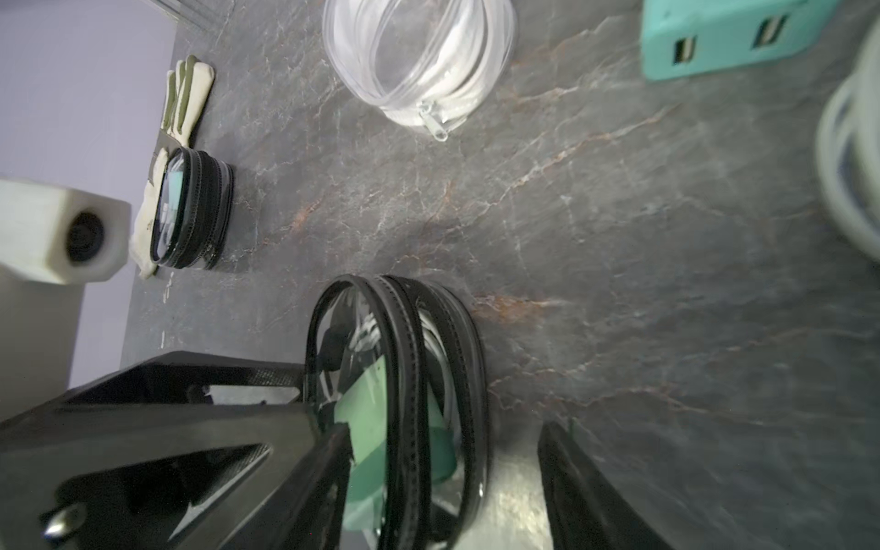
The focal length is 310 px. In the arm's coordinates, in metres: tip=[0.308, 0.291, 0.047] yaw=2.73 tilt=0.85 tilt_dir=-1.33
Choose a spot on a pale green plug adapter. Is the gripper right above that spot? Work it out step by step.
Pale green plug adapter: pixel (698, 35)
Where the gripper would land: (469, 429)
Error right in the picture ≈ 0.075 m
Error up in the picture ≈ 0.109 m
Picture right, in the arm's axes = (cos(yaw), sin(yaw)) = (cos(2.73), sin(2.73)) = (-0.916, 0.400)
Picture up, in the arm's axes = (-sin(yaw), cos(yaw)) = (-0.400, -0.916)
Move = error right × picture right + error up × picture up = 0.075 × (-0.916, 0.400) + 0.109 × (-0.400, -0.916) = (-0.112, -0.070) m
Goal = tip + move = (0.308, 0.291) + (-0.112, -0.070) = (0.196, 0.221) m
Length of the move = √((-0.112)² + (-0.070)²) = 0.132 m
Lined up (within 0.02 m)? 0.132 ≥ 0.02, so no
